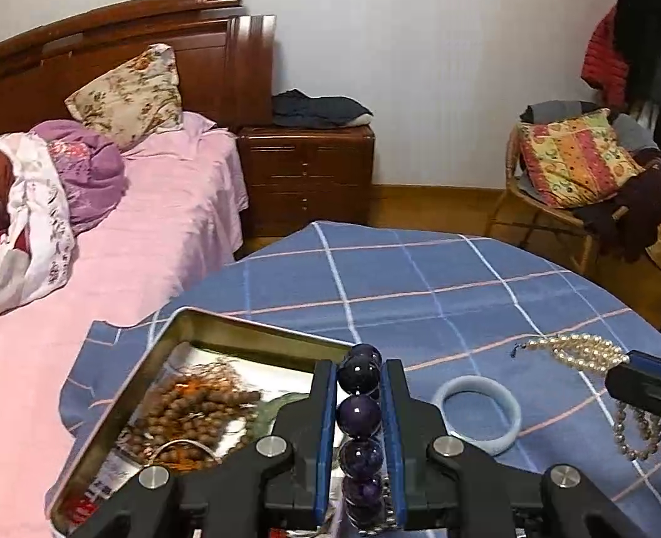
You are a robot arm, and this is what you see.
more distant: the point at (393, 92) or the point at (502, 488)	point at (393, 92)
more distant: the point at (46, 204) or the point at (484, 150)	point at (484, 150)
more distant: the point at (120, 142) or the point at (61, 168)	point at (120, 142)
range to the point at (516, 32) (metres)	1.56
